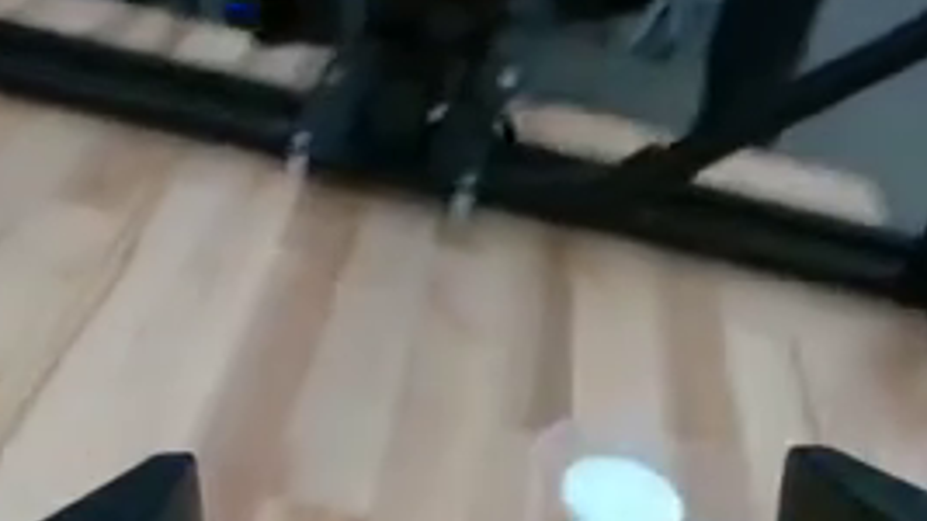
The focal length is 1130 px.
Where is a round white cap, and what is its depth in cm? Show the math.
Location: (619, 498)
Edge pixels: (565, 490), (682, 507)
Size in the image = √((682 - 565)² + (507 - 490)²) = 118 px
Actual size ≈ 4.5 cm
Distance from the camera = focal length · actual size / size in the image = 1130 · 4.5 / 118 = 43.1 cm
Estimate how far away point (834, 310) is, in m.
0.706
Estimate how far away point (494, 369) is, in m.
0.591
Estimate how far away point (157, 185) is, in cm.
67.5
